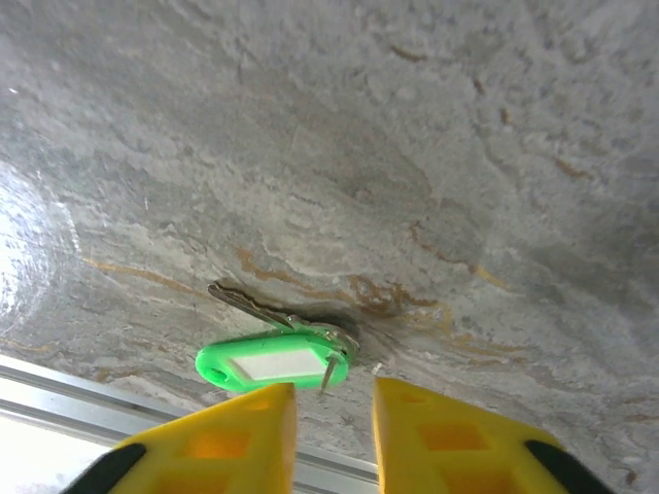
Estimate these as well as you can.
Input: What's the z-distance of the spot at [513, 311] from the camera? (Unit: millimeters)
Output: 93 millimeters
Input: Depth of the spot at [287, 133] from the viewer? (Unit: millimeters)
Output: 72 millimeters
Input: The spot at [189, 338] closer than the spot at [609, 212]? Reply YES or NO.
Output: NO
Input: How far apart are the spot at [448, 51] and the spot at [287, 133] in real space, point to point? (Unit: millimeters)
Output: 30 millimeters
